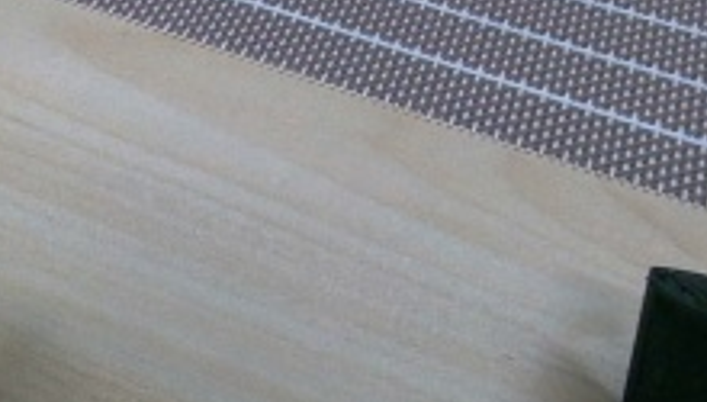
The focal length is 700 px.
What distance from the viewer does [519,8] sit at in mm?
141

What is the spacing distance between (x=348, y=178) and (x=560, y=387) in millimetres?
44

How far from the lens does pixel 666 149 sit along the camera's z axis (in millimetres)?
128

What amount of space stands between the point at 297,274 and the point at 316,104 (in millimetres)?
33

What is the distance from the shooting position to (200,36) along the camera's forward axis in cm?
12.7

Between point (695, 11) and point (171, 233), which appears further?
point (695, 11)

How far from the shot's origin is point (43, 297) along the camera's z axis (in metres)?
0.098

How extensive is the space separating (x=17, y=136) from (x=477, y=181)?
77 millimetres

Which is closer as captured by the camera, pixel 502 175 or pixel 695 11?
pixel 502 175

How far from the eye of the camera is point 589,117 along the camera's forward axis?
13.0cm

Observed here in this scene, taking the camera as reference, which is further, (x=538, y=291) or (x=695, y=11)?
(x=695, y=11)

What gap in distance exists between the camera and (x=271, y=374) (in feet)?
0.322

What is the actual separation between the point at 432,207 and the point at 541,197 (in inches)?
0.71

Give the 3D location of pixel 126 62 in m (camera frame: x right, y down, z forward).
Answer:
(-0.041, -0.025, 0.122)

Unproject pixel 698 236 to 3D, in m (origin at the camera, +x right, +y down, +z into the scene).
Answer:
(0.053, 0.006, 0.120)

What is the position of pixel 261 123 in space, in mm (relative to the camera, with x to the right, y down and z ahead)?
(-16, -13, 120)

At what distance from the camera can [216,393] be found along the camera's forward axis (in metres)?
0.095

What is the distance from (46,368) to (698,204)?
0.345ft

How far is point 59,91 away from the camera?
117 millimetres

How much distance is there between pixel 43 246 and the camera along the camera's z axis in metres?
0.102

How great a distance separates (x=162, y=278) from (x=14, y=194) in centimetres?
2.9
